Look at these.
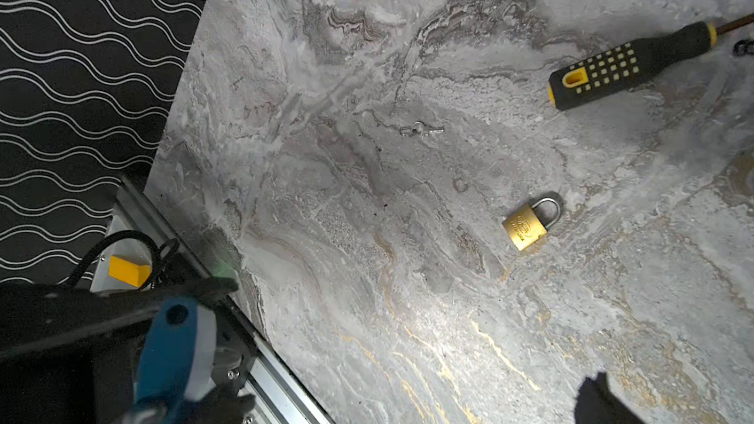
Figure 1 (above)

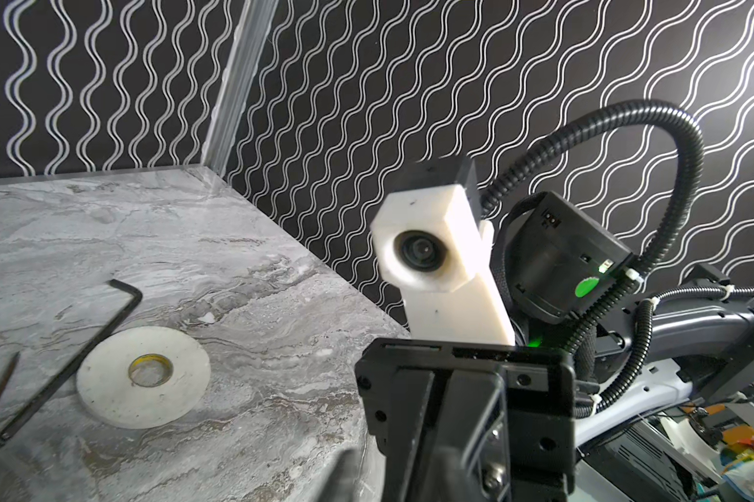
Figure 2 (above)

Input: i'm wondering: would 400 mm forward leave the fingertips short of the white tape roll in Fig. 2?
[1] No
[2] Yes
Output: [1]
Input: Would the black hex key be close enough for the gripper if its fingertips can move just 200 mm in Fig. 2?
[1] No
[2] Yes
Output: [1]
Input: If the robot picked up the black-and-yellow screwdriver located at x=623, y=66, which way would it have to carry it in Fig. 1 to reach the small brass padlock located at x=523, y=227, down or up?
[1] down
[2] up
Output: [1]
